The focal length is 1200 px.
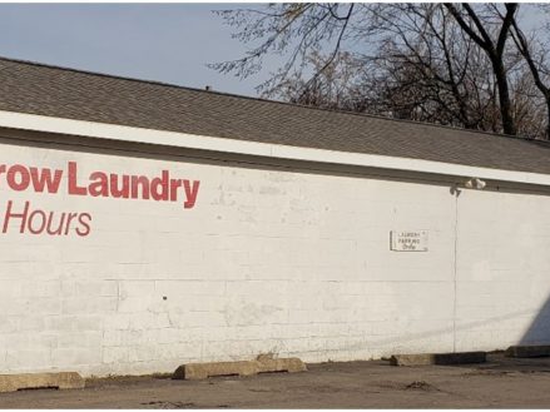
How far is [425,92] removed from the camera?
36437 millimetres

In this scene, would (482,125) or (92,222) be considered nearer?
(92,222)

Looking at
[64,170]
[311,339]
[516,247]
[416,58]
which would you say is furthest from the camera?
[416,58]

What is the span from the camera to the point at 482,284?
17912 millimetres

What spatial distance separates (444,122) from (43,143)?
25542mm

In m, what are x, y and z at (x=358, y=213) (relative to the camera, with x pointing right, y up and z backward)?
(1.12, -0.10, -16.12)

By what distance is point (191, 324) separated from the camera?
14141 mm

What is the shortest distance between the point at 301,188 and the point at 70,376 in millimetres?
4408

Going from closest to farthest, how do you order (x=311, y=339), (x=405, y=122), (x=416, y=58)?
(x=311, y=339), (x=405, y=122), (x=416, y=58)

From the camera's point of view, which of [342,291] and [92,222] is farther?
[342,291]

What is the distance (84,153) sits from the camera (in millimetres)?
12980

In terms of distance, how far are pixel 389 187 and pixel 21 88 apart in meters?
5.39

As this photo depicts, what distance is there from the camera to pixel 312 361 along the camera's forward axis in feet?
50.9

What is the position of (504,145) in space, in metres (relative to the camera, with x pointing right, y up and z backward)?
(4.11, 1.08, -21.76)

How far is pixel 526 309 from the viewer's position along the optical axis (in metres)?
18.7

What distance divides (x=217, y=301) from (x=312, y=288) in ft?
5.30

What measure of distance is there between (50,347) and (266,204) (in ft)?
11.6

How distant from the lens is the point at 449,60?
1473 inches

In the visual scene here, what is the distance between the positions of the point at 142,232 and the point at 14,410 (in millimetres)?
3640

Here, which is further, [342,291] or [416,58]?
[416,58]

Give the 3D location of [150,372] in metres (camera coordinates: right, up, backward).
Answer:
(-1.42, -1.91, -13.71)

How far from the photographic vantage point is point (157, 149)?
13.6m

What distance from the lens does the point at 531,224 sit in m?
18.7
